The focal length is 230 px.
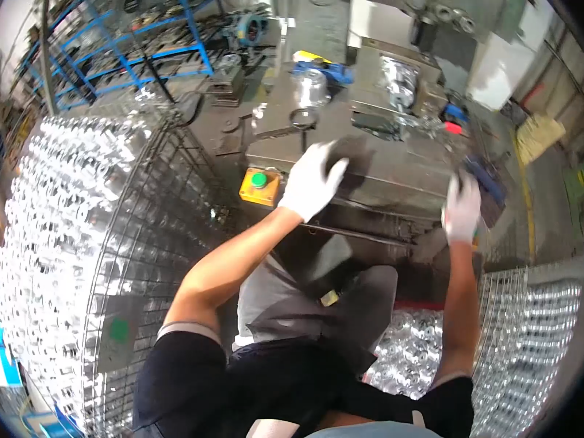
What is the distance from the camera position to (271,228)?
35.0 centimetres

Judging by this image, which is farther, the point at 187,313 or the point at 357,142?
the point at 357,142

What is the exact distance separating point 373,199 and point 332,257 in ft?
2.002

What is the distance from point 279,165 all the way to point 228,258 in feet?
0.829

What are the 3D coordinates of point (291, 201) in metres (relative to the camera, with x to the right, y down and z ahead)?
(-0.001, -0.028, 0.371)

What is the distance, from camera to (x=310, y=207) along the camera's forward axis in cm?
35.9

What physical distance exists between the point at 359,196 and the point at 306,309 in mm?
322

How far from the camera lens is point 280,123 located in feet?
1.651

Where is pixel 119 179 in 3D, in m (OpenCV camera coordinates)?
(-0.375, -0.081, 0.378)

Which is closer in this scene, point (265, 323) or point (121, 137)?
point (121, 137)

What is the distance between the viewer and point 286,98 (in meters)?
0.526

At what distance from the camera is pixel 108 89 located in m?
1.490

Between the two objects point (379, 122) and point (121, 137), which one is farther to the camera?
point (379, 122)

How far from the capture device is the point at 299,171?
1.253 feet

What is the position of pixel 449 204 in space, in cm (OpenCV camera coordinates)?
(30.6, -2.3, 35.4)

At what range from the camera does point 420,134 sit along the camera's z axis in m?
0.425

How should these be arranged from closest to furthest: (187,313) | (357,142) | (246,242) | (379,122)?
1. (187,313)
2. (246,242)
3. (357,142)
4. (379,122)

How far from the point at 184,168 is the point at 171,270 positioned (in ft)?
1.102

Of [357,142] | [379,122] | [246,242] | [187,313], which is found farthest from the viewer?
[379,122]

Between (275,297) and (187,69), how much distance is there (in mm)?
1978

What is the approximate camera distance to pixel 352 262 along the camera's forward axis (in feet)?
3.517

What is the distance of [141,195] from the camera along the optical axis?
0.425 meters

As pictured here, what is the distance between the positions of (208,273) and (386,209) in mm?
498
